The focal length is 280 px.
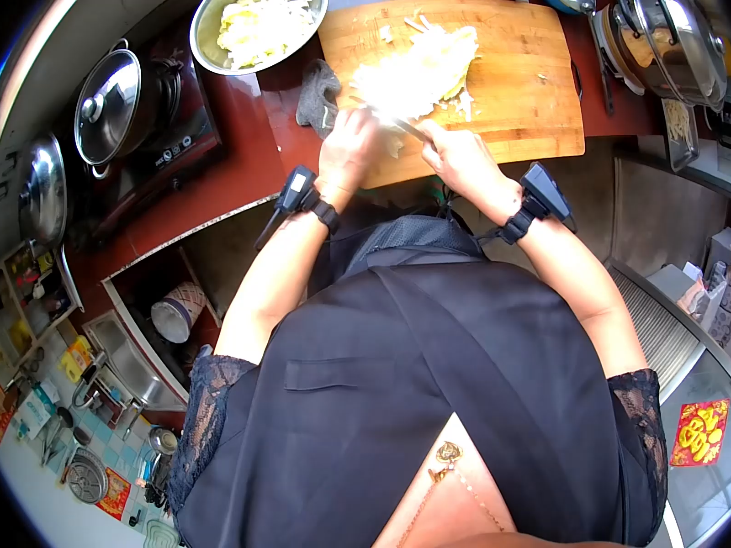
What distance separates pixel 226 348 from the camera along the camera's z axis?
27.7 centimetres

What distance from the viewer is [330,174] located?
39.8 centimetres

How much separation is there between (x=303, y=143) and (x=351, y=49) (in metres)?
0.20

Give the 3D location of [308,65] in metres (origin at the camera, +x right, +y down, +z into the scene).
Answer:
(-0.105, -0.360, 0.381)

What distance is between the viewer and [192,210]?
620 millimetres

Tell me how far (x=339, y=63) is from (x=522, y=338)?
0.48 meters

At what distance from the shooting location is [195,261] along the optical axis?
1399 millimetres

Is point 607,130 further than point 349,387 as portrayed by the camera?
Yes

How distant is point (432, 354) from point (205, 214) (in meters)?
0.67

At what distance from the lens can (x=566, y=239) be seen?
0.27 meters

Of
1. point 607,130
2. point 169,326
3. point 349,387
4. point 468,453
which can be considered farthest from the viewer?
point 169,326

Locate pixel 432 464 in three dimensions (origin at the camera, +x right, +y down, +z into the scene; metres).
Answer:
(0.037, 0.111, 0.131)

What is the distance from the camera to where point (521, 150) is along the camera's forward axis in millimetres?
451

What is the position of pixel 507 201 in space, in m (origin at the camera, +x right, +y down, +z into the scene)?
(0.166, -0.086, 0.293)

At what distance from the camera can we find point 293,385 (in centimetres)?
17.9

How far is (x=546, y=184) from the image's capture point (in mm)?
253

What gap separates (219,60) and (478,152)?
48.3 centimetres

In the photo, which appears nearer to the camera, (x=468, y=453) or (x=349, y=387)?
(x=468, y=453)

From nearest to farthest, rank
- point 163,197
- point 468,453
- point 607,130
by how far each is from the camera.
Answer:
point 468,453 → point 607,130 → point 163,197

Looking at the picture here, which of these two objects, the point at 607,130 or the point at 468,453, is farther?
the point at 607,130

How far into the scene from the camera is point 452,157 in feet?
1.04

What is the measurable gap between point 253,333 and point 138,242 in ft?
2.29

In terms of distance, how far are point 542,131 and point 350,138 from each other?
1.290 ft
